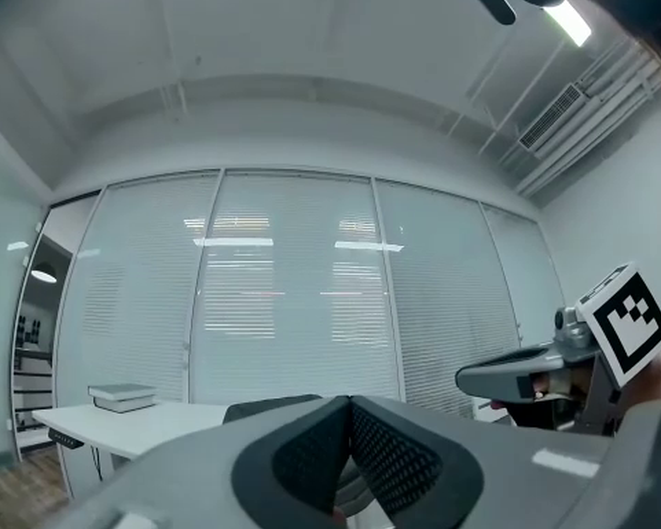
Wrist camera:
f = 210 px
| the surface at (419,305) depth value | 118 centimeters |
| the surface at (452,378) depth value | 101 centimeters |
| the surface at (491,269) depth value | 142 centimeters |
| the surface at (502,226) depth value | 169 centimeters |
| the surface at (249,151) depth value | 153 centimeters |
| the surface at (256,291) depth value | 108 centimeters |
